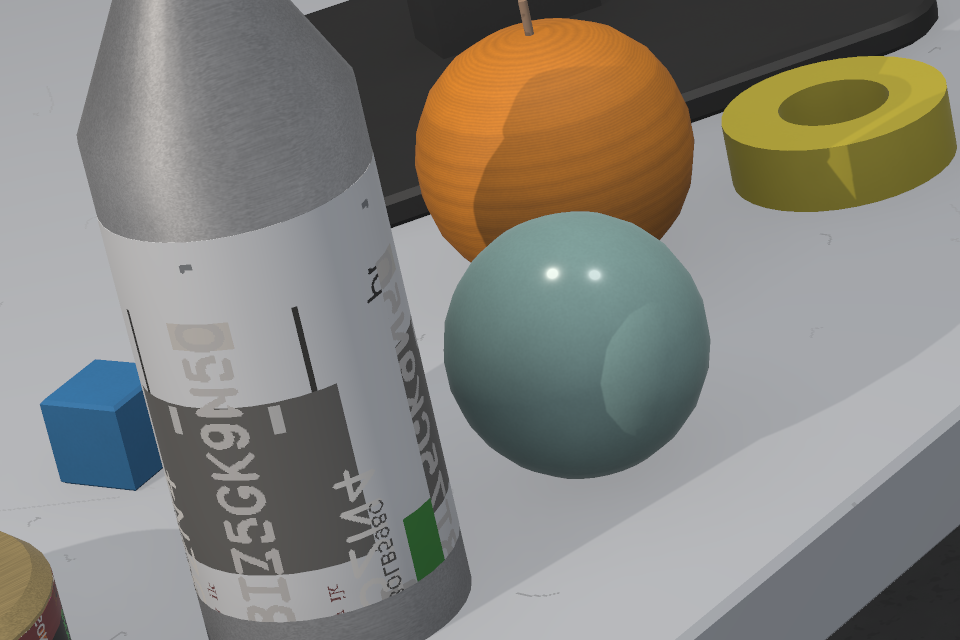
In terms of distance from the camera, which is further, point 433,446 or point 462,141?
point 462,141

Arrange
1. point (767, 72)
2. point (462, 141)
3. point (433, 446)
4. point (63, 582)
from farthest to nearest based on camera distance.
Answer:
point (767, 72) → point (462, 141) → point (63, 582) → point (433, 446)

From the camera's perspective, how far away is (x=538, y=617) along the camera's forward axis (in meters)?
0.994

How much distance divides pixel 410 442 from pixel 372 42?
37.6cm

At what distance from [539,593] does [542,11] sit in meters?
0.355

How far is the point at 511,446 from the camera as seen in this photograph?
1.033m

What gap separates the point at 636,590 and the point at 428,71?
34.4 centimetres

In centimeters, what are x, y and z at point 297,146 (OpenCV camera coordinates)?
(-4.1, -3.9, 94.1)

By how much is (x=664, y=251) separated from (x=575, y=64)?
10.7cm

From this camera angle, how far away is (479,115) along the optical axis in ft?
3.700

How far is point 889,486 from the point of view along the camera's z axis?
1.027 m

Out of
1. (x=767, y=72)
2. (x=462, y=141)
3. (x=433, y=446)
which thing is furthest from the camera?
(x=767, y=72)

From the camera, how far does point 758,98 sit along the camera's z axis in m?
1.207

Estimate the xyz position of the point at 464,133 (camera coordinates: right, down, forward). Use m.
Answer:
(-0.004, -0.050, 1.129)

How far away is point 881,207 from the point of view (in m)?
1.168

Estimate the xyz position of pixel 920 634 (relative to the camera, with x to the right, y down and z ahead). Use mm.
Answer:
(277, 198, 2632)

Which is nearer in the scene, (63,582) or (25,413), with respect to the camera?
(63,582)

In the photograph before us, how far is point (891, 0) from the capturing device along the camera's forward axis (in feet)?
4.201

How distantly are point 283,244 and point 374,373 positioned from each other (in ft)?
0.139

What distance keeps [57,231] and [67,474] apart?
180 millimetres

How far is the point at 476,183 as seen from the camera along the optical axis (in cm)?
112.8

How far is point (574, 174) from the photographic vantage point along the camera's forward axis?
1121mm
